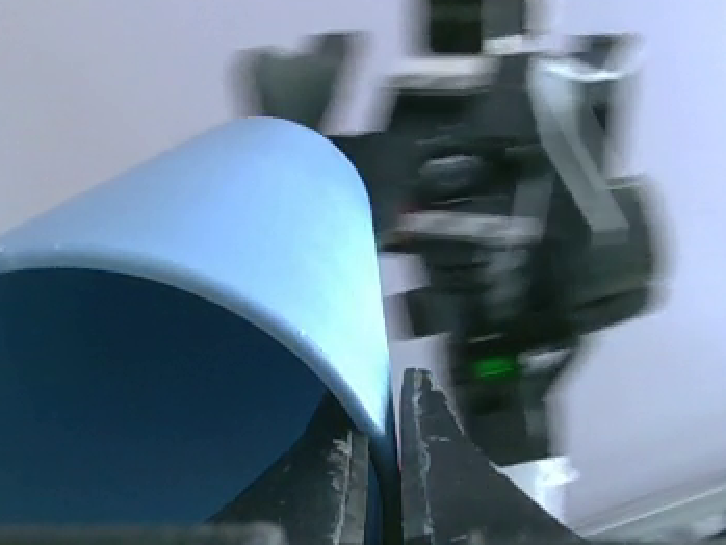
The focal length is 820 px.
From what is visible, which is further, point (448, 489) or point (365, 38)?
point (365, 38)

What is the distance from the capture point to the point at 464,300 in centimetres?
39.4

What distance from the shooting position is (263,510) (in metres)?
0.085

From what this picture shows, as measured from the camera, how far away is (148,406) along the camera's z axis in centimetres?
18.0

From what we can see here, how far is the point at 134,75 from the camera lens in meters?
0.760

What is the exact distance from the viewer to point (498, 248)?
0.355m

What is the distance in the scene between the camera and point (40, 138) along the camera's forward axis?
2.550 ft

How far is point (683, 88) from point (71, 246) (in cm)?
74.5

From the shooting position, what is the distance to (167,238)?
4.28 inches

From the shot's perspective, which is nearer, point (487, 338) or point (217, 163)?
point (217, 163)

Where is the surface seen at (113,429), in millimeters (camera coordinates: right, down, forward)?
(-52, 33, 169)

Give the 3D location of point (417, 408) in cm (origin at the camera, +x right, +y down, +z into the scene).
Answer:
(0.8, 2.0, 11.9)

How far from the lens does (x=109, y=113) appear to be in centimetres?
77.0

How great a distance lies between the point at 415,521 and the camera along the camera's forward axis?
0.082m

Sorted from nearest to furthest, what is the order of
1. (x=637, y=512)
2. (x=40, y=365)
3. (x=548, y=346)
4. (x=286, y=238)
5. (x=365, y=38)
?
(x=286, y=238), (x=40, y=365), (x=548, y=346), (x=365, y=38), (x=637, y=512)

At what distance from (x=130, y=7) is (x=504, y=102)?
53.2 cm

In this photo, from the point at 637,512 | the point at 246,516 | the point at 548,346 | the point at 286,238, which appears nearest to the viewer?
the point at 246,516

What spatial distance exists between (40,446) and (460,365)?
28.5cm

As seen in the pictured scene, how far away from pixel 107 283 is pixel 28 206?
0.668m

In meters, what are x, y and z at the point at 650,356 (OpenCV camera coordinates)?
(0.293, 0.086, 0.814)

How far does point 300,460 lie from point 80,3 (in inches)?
29.16

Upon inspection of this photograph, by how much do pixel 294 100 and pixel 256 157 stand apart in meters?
0.161

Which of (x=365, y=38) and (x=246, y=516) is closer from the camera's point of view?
(x=246, y=516)
